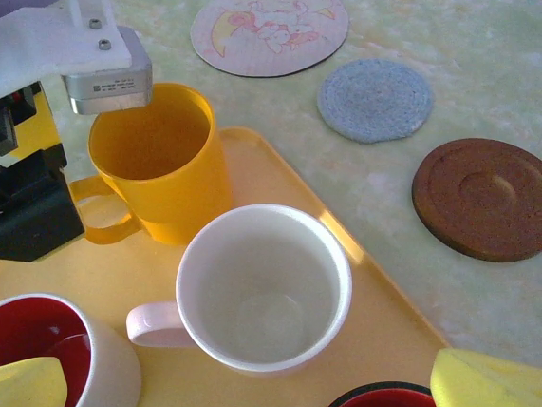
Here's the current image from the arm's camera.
- Does the white cup at (264, 286) measure wider than 2 in across?
- yes
- Is the yellow tray or the brown coaster at (477, 186) the nearer one?
- Of the yellow tray and the brown coaster at (477, 186), the camera is closer to the yellow tray.
- Which is farther from the spot the photo was taken from, the white cup at (264, 286) or the grey coaster at (374, 101)?
- Looking at the white cup at (264, 286) and the grey coaster at (374, 101), the one further back is the grey coaster.
